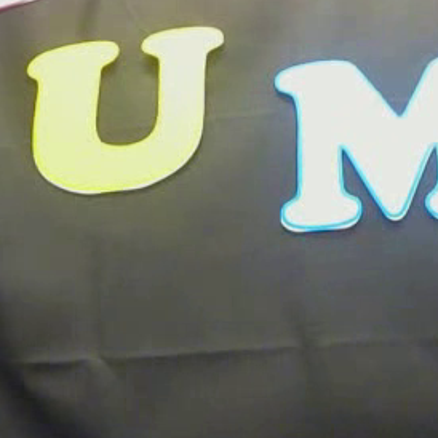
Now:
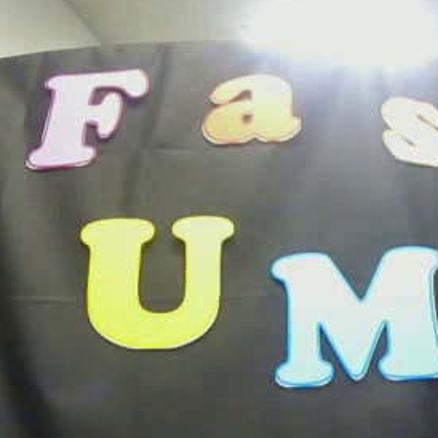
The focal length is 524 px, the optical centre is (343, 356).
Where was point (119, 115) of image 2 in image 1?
out of view
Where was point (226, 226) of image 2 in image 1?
[213, 35]
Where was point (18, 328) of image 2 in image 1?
out of view
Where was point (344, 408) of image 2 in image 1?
[377, 263]
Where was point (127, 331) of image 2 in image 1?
[81, 172]
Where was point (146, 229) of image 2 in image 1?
[108, 50]
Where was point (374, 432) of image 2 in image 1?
[420, 297]
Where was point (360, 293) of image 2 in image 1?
[398, 107]
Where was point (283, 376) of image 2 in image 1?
[292, 216]
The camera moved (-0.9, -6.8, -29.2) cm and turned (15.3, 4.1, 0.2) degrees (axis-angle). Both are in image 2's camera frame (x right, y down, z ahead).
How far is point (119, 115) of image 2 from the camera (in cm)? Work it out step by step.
Same point in image 1: out of view, so can't triangulate
Estimated depth ~ 106.3 cm
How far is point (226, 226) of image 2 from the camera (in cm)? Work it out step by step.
Same point in image 1: (213, 35)
Lens distortion: too large to triangulate
Estimated depth ~ 108.9 cm
